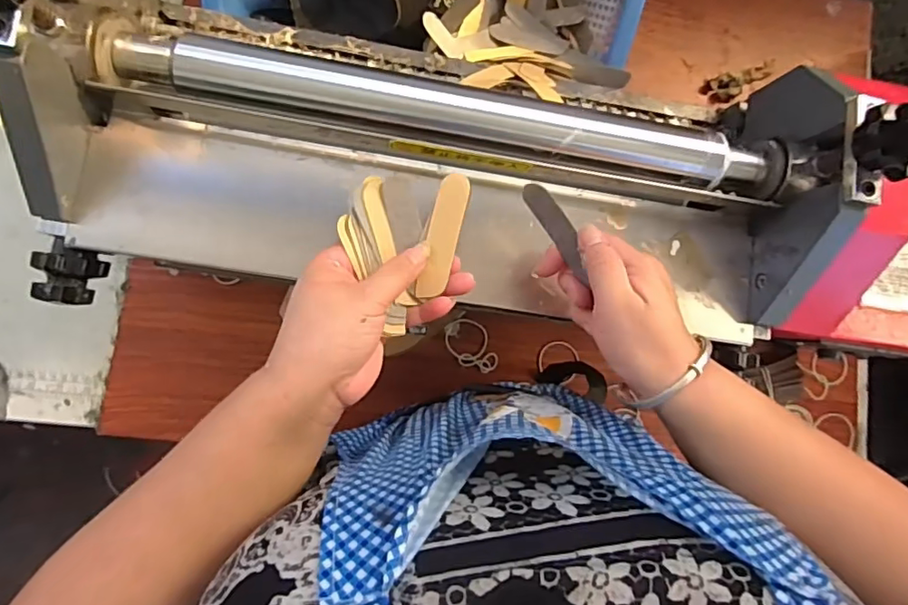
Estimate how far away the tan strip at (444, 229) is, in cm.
35.4
